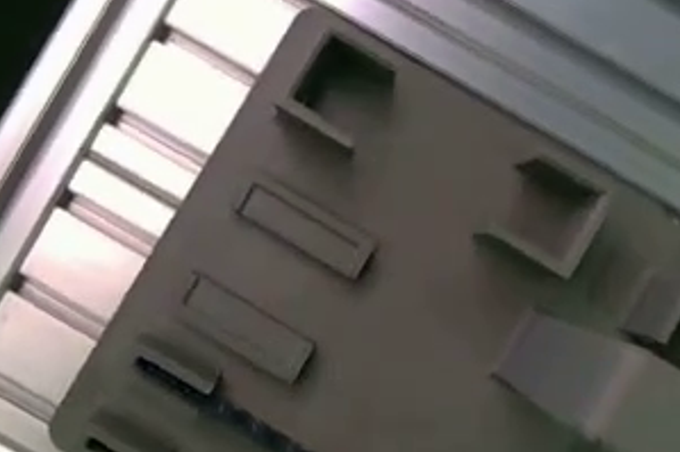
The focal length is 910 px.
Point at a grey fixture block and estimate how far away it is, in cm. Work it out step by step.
Pixel: (601, 384)
Opposite edges: (580, 437), (637, 346)
Apparent span = sqrt((637 - 580)^2 + (437 - 346)^2) = 107 px
True span ≈ 2.8 cm
Depth = focal length * true span / apparent span = 910 * 2.8 / 107 = 23.8 cm
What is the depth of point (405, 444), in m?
0.364
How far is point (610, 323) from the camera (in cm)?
36.9
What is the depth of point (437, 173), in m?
0.368
